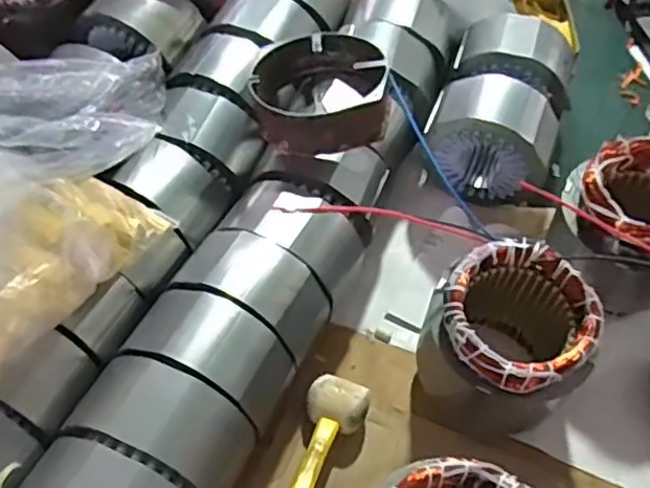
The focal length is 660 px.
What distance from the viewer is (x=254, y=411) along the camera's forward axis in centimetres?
59.5

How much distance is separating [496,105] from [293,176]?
247 millimetres

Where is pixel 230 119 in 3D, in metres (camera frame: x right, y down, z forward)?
(-0.108, -0.142, 0.763)

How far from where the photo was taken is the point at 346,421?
0.65m

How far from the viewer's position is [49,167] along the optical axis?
22.34 inches

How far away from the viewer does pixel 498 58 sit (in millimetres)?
802

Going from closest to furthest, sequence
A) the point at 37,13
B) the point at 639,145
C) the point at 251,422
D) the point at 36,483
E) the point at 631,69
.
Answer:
the point at 36,483 < the point at 251,422 < the point at 639,145 < the point at 37,13 < the point at 631,69

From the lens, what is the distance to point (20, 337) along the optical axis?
0.54 m

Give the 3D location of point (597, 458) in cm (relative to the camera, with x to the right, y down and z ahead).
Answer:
(27.5, 21.6, 66.4)

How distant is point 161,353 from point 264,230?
0.522 feet

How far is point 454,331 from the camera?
22.79 inches

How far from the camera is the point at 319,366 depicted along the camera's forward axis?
73.2 cm

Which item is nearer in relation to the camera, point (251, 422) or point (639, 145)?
point (251, 422)

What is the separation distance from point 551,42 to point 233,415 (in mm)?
574

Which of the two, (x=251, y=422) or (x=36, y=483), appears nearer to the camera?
(x=36, y=483)

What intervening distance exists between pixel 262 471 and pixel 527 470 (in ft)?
0.86

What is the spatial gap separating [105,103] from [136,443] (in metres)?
0.33

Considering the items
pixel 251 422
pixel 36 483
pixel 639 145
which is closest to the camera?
pixel 36 483

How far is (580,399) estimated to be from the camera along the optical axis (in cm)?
70.1

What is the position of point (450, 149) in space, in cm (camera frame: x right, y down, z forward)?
(14.9, -11.2, 78.3)

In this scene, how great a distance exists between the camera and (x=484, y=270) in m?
0.63

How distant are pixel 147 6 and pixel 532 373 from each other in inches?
26.28
